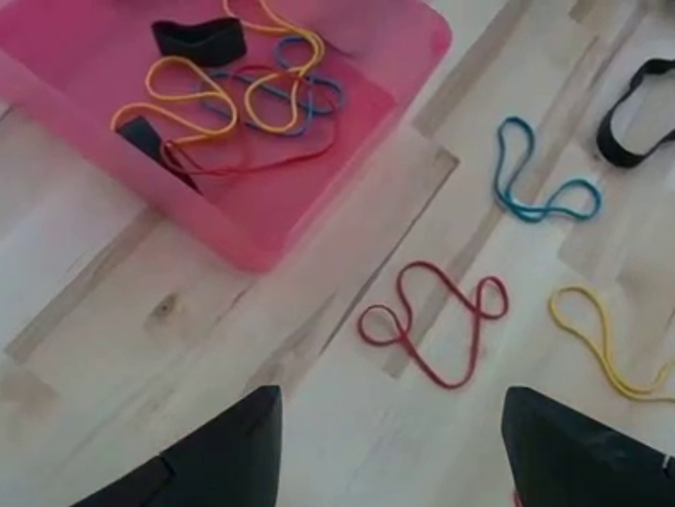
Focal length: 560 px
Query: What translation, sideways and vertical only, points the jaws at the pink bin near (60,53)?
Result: left 18.8 cm, then up 9.1 cm
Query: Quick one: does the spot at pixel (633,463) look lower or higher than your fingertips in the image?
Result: lower
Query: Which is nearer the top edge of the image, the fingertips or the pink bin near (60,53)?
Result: the pink bin near (60,53)
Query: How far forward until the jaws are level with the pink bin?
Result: approx. 27.9 cm
